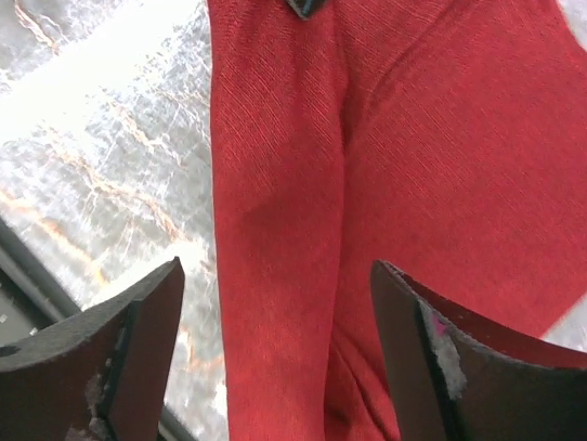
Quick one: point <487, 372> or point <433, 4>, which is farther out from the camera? point <433, 4>
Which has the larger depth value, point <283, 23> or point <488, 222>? point <488, 222>
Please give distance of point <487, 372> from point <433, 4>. 17.0 cm
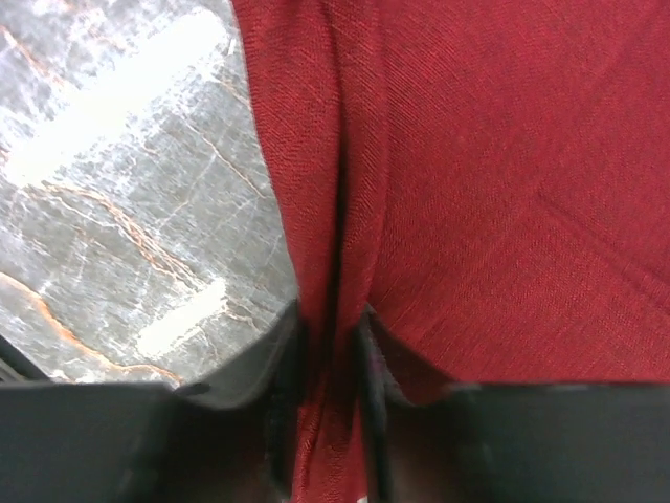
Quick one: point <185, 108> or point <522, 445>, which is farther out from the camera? point <185, 108>
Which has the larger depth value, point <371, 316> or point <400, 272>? point <400, 272>
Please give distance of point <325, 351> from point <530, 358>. 9.1 cm
